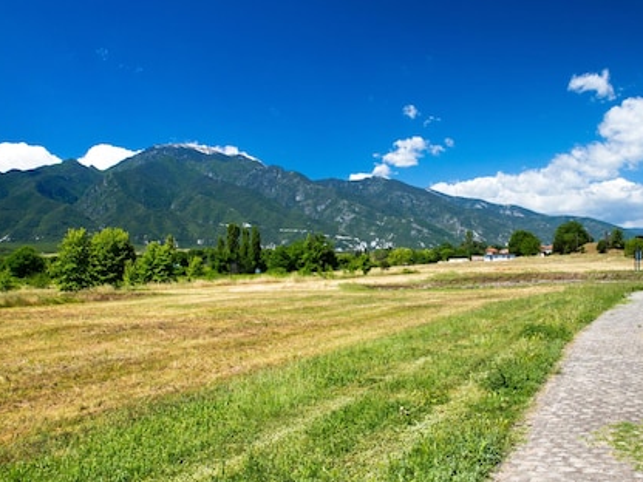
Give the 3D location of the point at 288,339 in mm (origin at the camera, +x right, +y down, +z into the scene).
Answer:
(-1465, 4547, 23028)

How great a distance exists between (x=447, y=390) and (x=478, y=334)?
9227mm

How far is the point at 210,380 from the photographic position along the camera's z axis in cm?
1473

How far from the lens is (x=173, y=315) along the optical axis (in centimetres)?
3430

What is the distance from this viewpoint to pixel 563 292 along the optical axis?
1640 inches

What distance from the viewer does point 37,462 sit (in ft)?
28.7

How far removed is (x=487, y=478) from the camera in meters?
6.43

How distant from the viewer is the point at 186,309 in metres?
39.2

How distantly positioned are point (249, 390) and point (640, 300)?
34101mm

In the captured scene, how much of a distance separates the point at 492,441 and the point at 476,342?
36.0ft

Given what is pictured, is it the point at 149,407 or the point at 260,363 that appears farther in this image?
the point at 260,363

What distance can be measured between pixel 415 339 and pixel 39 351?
49.0 ft

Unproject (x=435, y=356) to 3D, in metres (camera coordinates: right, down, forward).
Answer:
(3.77, 3.81, 16.04)

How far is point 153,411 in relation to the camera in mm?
11682

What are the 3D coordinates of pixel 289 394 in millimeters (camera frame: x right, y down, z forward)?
(-730, 3716, 12022)

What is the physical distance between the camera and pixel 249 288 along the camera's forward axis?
72996 mm

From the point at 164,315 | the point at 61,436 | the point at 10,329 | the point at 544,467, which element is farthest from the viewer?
the point at 164,315

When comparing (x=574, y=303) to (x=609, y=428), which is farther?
(x=574, y=303)

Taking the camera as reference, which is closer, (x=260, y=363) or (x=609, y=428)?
(x=609, y=428)

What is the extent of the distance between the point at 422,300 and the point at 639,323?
78.3ft

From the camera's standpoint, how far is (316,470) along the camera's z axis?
728 centimetres

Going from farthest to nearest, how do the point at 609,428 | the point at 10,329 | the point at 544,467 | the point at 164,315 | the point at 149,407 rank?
the point at 164,315 > the point at 10,329 > the point at 149,407 > the point at 609,428 > the point at 544,467

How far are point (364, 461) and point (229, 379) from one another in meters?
8.03
